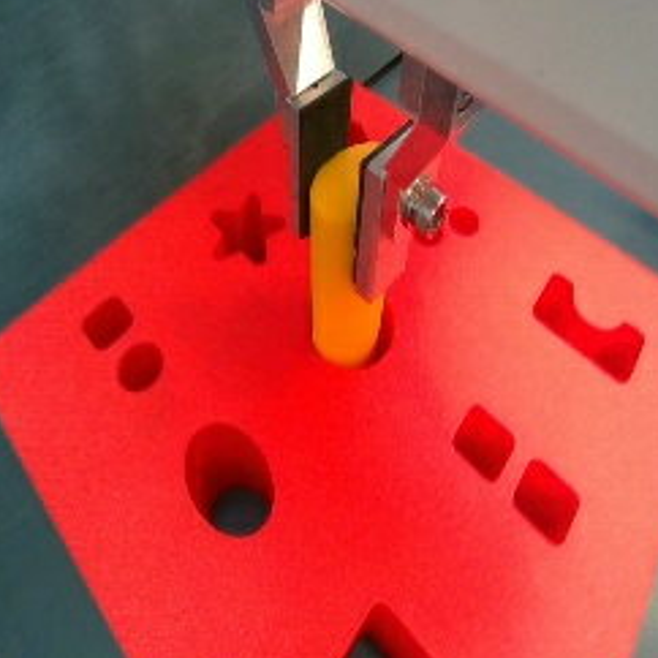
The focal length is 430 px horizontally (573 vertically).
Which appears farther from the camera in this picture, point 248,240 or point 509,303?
point 248,240

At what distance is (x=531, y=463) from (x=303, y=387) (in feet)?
0.288

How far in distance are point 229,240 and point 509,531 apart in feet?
0.524

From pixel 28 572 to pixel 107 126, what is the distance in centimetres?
17.9

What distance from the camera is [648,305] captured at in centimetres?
18.9

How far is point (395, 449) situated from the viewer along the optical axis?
0.157m

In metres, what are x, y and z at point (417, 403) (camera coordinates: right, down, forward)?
(0.034, 0.022, 0.165)

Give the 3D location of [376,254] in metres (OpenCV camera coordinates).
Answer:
(0.014, -0.017, 0.127)

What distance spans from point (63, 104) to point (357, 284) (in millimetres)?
197

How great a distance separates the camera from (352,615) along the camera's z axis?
0.132 meters

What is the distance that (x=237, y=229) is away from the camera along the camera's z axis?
21.9 cm

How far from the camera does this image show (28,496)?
195 millimetres

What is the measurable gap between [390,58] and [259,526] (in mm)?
312

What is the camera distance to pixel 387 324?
7.40 inches

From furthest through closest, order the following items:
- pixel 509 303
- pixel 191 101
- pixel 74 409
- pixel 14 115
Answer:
pixel 191 101 → pixel 14 115 → pixel 509 303 → pixel 74 409

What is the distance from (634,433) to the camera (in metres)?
0.161

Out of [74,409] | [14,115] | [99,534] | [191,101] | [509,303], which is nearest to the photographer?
[99,534]

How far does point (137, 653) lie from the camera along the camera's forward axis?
0.410 ft

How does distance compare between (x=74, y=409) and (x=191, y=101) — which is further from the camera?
(x=191, y=101)

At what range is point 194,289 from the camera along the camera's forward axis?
0.619ft

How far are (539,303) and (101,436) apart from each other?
199mm

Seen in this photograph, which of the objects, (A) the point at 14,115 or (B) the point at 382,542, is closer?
(B) the point at 382,542

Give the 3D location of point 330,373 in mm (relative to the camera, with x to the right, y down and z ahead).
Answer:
(0, 13, 171)
